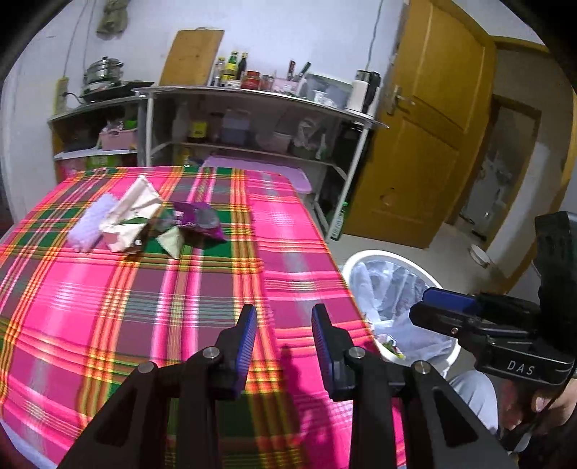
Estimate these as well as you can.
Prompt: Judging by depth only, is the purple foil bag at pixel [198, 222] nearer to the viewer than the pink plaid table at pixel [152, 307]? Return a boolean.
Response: False

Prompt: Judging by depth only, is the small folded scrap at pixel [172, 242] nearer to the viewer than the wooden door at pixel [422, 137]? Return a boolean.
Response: True

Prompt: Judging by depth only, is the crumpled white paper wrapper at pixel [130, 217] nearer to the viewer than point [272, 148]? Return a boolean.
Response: True

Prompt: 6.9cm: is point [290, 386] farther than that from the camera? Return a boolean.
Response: True

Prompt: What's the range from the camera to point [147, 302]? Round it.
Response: I'd estimate 18cm.

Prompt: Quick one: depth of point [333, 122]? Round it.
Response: Depth: 119cm.

